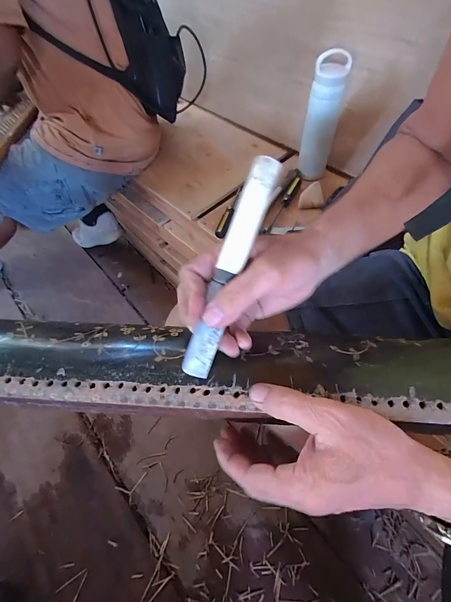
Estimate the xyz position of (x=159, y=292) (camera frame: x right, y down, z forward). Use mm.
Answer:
(-219, -27, 957)

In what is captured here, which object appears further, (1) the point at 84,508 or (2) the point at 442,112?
(1) the point at 84,508

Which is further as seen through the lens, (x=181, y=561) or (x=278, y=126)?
(x=278, y=126)

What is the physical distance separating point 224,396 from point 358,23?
2.512 ft

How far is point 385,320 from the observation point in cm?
36.1

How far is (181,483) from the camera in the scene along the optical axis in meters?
0.62

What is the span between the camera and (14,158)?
0.66 metres

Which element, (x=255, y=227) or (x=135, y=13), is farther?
(x=135, y=13)

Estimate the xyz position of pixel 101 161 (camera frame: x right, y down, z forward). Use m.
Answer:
(-0.286, -0.321, 0.662)

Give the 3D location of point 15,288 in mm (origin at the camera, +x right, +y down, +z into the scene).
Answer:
(-682, -41, 937)

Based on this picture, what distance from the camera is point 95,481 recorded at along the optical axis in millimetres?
633

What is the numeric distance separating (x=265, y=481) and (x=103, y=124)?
28.98 inches

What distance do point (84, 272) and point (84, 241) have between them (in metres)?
0.11

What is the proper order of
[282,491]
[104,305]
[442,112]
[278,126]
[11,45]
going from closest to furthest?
[282,491], [442,112], [11,45], [278,126], [104,305]

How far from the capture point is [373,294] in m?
0.37

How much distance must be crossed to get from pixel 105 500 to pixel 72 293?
0.59 metres

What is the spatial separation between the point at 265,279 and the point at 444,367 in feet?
0.65

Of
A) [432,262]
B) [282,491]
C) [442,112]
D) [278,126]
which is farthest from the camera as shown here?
[278,126]

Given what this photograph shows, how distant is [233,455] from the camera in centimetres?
24.1

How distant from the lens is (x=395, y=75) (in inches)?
21.05

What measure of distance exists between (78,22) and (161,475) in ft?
3.05

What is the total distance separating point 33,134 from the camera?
0.66 metres

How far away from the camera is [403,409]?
0.24 meters
